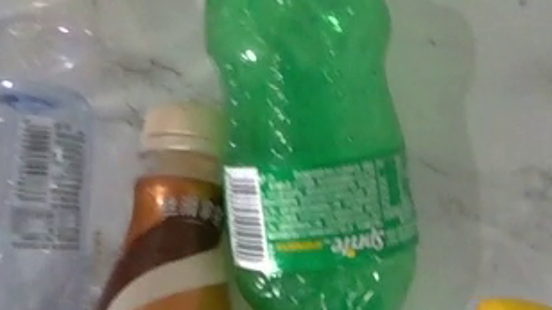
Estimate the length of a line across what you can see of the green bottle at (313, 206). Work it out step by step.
True size ≈ 5.6 cm
Edges: (228, 216), (410, 196)
Apparent size = √((410 - 228)² + (216 - 196)²) = 183 px
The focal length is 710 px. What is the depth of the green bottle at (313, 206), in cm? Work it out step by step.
Distance from the camera = focal length · true size / apparent size = 710 · 5.6 / 183 = 21.7 cm
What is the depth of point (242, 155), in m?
0.22
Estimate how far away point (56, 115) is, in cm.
25.2
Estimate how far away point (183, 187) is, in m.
0.24
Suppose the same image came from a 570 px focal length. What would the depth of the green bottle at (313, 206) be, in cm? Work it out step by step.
Distance from the camera = focal length · true size / apparent size = 570 · 5.6 / 183 = 17.4 cm
